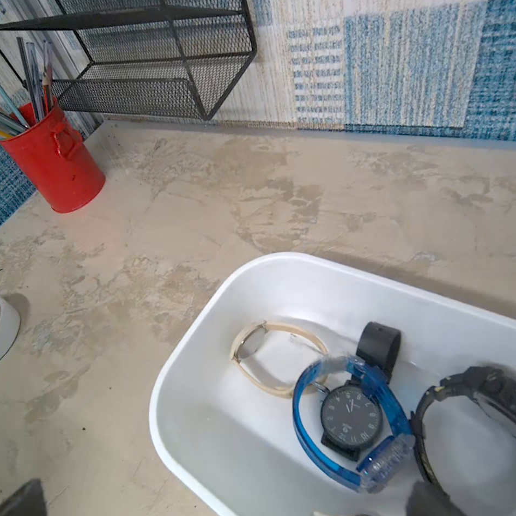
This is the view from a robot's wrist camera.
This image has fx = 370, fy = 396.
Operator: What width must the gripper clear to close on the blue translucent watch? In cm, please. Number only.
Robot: 6.6
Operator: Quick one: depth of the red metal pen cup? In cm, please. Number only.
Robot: 48.1
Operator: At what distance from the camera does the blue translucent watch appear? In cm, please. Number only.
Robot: 21.2
